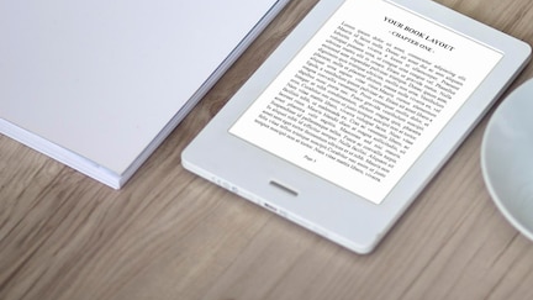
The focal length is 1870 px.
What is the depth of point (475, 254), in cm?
91.9
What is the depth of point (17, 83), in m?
0.98
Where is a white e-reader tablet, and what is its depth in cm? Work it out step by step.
Position in the image: (357, 109)
Endpoints: (231, 190), (490, 27)
Size in the image = sqrt((490 - 231)^2 + (190 - 27)^2) = 306 px
True size: about 15.7 cm
Depth = focal length * true size / size in the image = 1870 * 15.7 / 306 = 95.9 cm
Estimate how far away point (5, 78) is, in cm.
97.8
